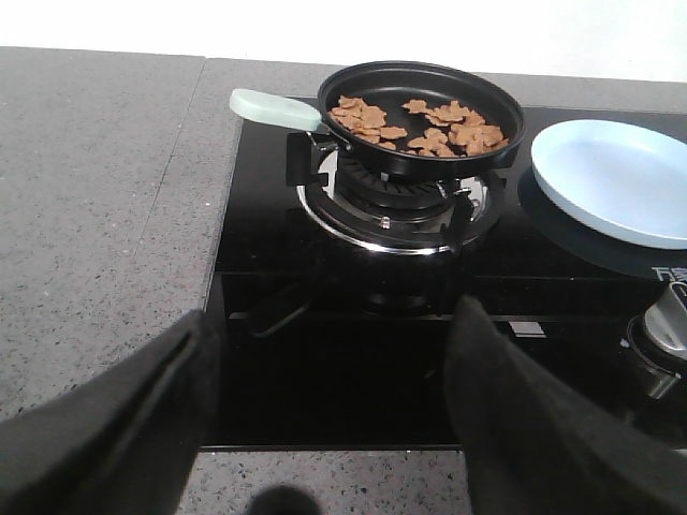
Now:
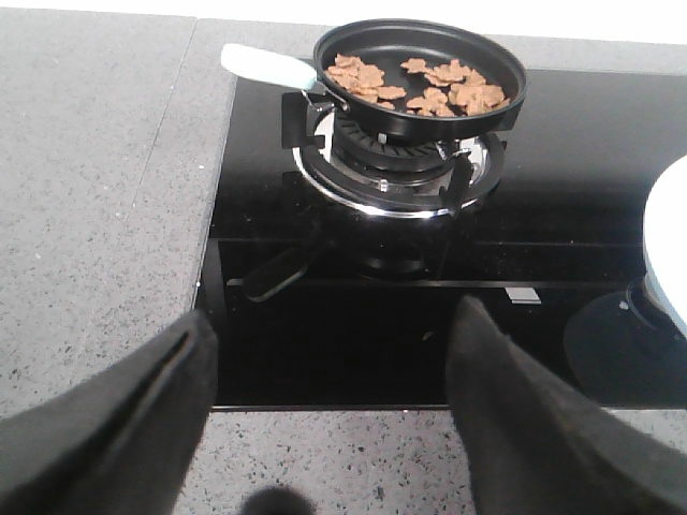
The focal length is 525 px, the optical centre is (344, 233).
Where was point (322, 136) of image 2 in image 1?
[326, 174]
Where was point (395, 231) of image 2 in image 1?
[397, 267]
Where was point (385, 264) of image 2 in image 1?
[388, 300]
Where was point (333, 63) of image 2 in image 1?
[337, 105]
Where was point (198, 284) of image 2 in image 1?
hidden
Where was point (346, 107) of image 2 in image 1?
[349, 147]
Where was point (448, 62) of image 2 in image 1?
[448, 103]
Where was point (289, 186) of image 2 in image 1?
[293, 222]
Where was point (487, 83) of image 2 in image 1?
[486, 123]
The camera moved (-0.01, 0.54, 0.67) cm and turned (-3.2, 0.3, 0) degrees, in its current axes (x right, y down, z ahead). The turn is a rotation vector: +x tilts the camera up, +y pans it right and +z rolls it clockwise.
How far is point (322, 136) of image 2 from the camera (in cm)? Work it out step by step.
In image 1: (326, 174)
Lens distortion: small
Without the rotation = (326, 174) rotated by (3.2, -0.3, 0) degrees = (323, 144)
Shift in y = 144 - 136 = 8 px, too small to triangulate
Estimated depth ~ 43.7 cm
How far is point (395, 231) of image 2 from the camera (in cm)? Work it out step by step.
In image 1: (397, 267)
Lens distortion: small
Without the rotation = (397, 267) rotated by (3.2, -0.3, 0) degrees = (394, 238)
Shift in y = 238 - 231 = 7 px, too small to triangulate
Estimated depth ~ 39.5 cm
